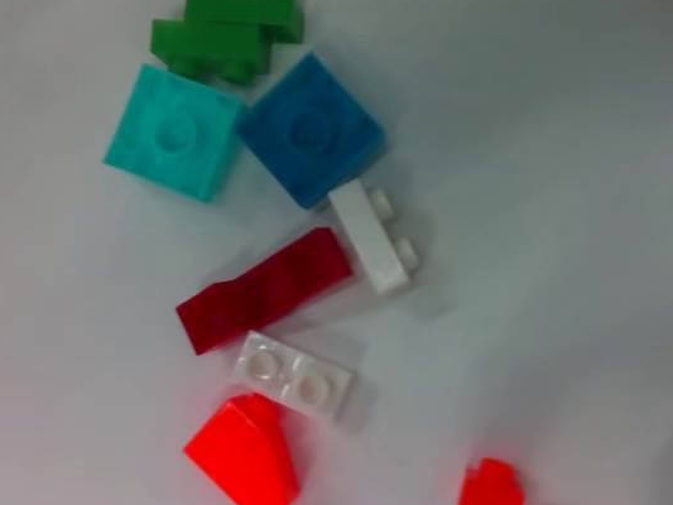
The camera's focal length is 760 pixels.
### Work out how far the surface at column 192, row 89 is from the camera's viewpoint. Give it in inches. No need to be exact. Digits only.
9

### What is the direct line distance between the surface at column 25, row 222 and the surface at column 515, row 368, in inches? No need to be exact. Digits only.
6

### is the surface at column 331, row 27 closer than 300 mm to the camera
Yep.

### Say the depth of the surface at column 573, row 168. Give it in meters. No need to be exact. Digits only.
0.21

